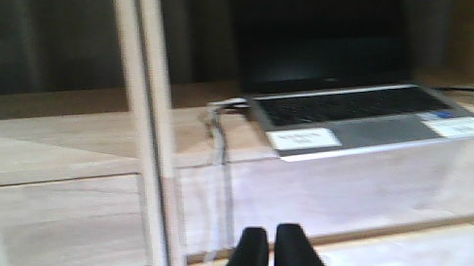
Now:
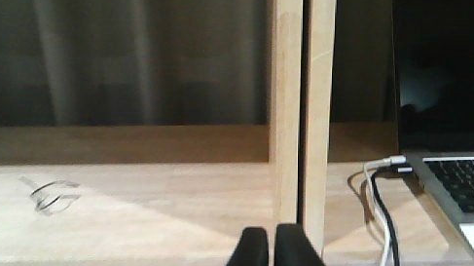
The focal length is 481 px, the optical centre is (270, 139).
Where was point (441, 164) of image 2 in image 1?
[266, 100]
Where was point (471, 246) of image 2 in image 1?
[272, 142]
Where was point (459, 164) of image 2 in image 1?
[282, 100]
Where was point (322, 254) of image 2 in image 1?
[174, 159]
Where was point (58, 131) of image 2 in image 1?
out of view
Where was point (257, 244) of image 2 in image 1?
on the gripper
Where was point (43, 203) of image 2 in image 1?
out of view
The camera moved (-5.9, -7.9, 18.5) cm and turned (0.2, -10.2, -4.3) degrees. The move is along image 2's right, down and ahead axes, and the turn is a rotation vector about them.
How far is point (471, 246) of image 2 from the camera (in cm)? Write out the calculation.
Same point in image 1: (272, 142)
Lens distortion: small
Without the rotation = (272, 142) rotated by (-0.2, 10.2, 4.3) degrees = (358, 147)
Parallax in x = 358 − 471 = -113 px
Pixels from centre = 358 − 270 = 88 px
Depth = (focal length × move right − pixels from centre × move ahead) ÷ parallax = (481 × (-5.9) − 88 × 18.5) ÷ (-113) = (-2837.9 − 1628) ÷ (-113) = -4465.9 ÷ (-113) = 39.5 cm
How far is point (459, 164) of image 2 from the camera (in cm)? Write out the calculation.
Same point in image 1: (282, 100)
Lens distortion: small
Without the rotation = (282, 100) rotated by (-0.2, 10.2, 4.3) degrees = (372, 105)
Parallax in x = 372 − 459 = -87 px
Pixels from centre = 372 − 270 = 102 px
Depth = (focal length × move right − pixels from centre × move ahead) ÷ parallax = (481 × (-5.9) − 102 × 18.5) ÷ (-87) = (-2837.9 − 1887) ÷ (-87) = -4724.9 ÷ (-87) = 54.3 cm
